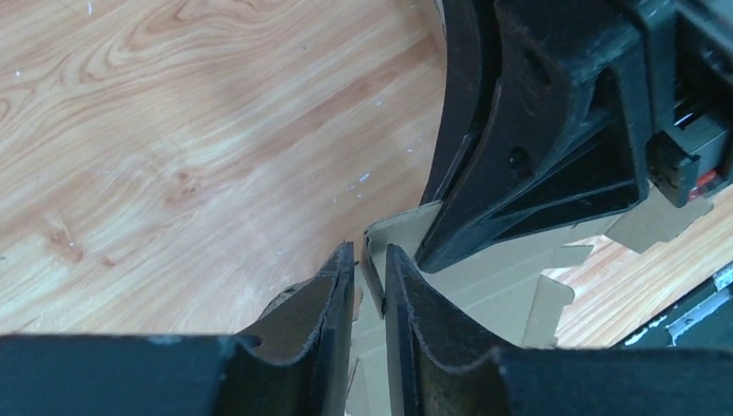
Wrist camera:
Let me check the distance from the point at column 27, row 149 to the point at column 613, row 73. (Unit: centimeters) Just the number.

35.6

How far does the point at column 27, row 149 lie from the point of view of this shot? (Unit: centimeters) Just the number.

30.6

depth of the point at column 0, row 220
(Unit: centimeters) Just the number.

30.7

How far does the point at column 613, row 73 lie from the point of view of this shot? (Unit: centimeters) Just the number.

7.2

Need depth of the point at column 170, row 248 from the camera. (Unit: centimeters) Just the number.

31.7

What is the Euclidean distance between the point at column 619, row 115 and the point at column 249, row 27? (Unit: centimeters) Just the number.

28.3

